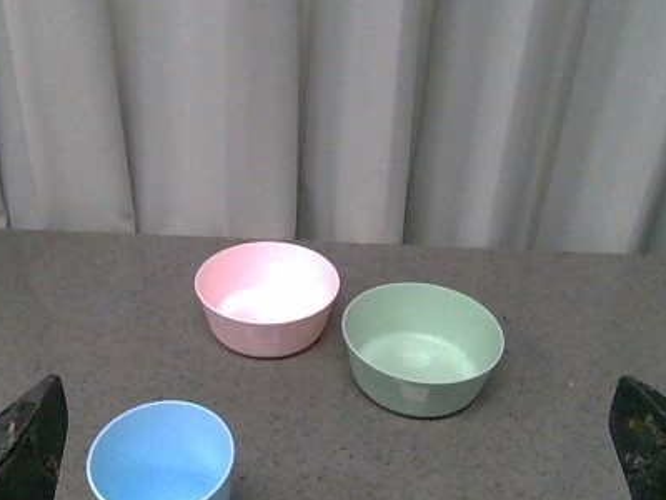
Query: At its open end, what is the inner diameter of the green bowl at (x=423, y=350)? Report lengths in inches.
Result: approx. 4.3 inches
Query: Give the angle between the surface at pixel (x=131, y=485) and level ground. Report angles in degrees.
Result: approx. 78°
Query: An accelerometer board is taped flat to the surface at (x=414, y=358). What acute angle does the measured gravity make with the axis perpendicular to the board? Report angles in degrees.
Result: approx. 7°
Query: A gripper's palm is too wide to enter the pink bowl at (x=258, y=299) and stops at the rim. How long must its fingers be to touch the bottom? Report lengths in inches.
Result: approx. 1.7 inches
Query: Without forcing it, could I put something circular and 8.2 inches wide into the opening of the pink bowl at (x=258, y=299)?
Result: nope
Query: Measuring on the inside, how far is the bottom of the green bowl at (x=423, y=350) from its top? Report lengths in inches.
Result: approx. 1.7 inches
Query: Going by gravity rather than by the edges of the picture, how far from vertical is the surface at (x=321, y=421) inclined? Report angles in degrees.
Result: approx. 90°
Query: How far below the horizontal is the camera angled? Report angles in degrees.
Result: approx. 31°
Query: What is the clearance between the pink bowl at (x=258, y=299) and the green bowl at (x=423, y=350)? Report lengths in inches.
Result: approx. 0.5 inches
